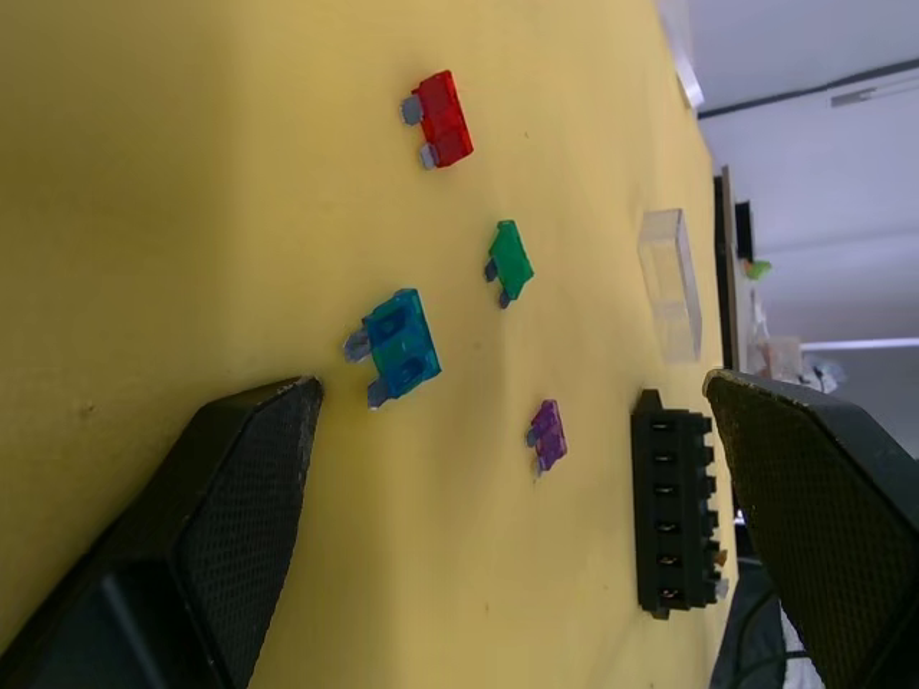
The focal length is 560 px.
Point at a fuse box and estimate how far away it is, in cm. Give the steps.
Position in the image: (677, 511)
Edge pixels: (671, 410), (680, 611)
Span in the image = sqrt((680 - 671)**2 + (611 - 410)**2) = 201 px
True span ~ 9.2 cm
Depth = focal length * true span / span in the image = 560 * 9.2 / 201 = 25.6 cm
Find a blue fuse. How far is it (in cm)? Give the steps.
Position in the image: (398, 343)
Edge pixels: (374, 308), (411, 389)
Span in the image = sqrt((411 - 374)**2 + (389 - 308)**2) = 89 px
True span ~ 1.7 cm
Depth = focal length * true span / span in the image = 560 * 1.7 / 89 = 10.7 cm
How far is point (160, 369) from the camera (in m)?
0.071
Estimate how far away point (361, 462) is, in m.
0.103
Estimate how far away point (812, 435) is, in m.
0.069
